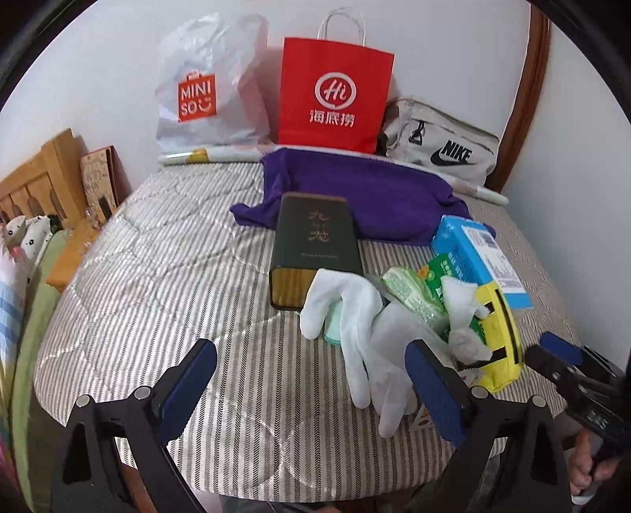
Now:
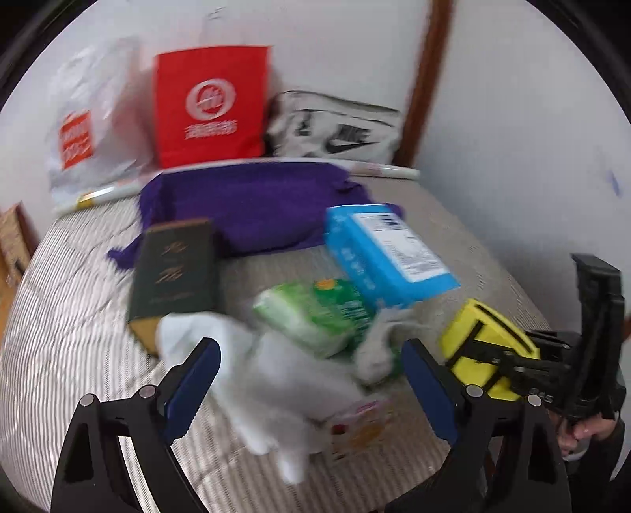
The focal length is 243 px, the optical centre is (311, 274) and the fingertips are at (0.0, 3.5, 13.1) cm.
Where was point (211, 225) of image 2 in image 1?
[347, 205]
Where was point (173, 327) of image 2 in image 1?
[324, 280]
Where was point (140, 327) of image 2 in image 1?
[276, 276]
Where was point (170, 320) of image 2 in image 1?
[323, 273]
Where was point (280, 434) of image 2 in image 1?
[391, 389]
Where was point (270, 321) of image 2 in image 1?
[394, 293]
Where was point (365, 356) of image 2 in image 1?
[462, 339]
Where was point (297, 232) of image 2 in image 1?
[409, 230]
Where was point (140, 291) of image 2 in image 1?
[288, 244]
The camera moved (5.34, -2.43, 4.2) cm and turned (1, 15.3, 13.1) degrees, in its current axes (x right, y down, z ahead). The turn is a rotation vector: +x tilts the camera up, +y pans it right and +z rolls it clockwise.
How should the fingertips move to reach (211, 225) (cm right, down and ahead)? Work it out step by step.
Same point in image 1: (347, 205)
Lens distortion: too large to triangulate
Depth by eye ≈ 22.9 cm
Right of the camera ≈ -10.2 cm
Down from the camera ≈ -5.0 cm
From the fingertips = (right, down, depth) − fingertips = (-10.2, -5.0, 22.9) − (0.0, 3.5, 13.1) = (-10.2, -8.5, 9.8) cm
Is that point where the fingertips would close? no
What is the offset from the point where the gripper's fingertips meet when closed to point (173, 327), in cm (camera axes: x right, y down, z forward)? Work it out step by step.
Same point in image 1: (324, 280)
Lens distortion: too large to triangulate
Depth by eye ≈ 13.7 cm
Right of the camera ≈ -9.0 cm
Down from the camera ≈ 3.5 cm
From the fingertips = (right, down, depth) − fingertips = (-9.0, 3.5, 13.7) − (0.0, 3.5, 13.1) = (-9.0, 0.0, 0.6) cm
Is that point where the fingertips would close? no
